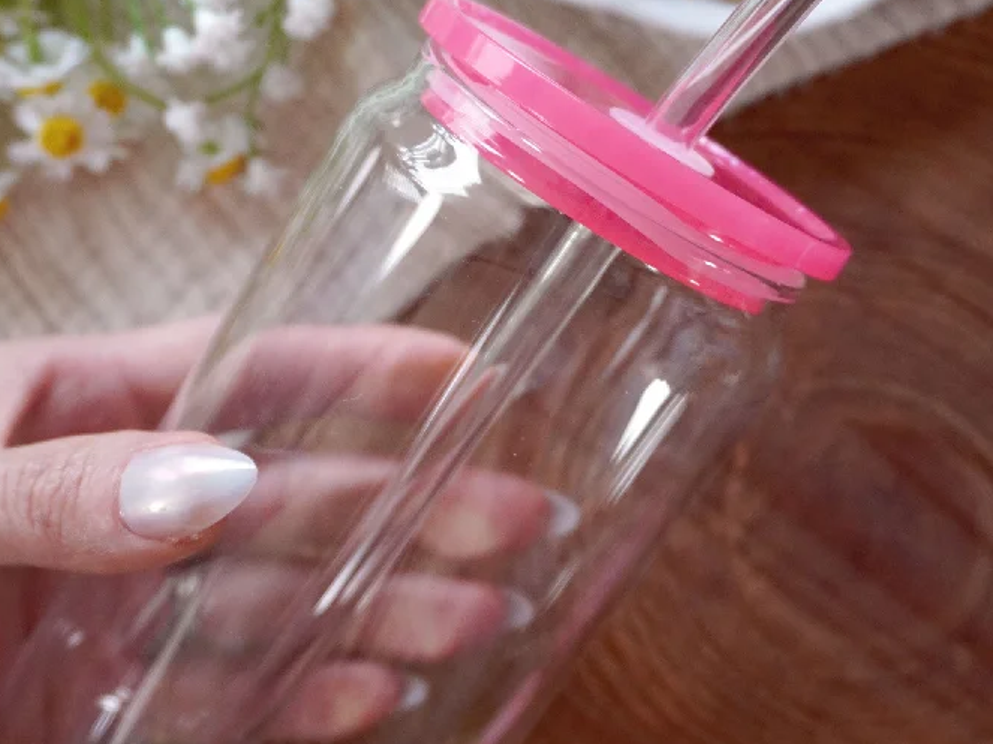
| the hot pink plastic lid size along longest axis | 6.5cm |
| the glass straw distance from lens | 22.5cm |
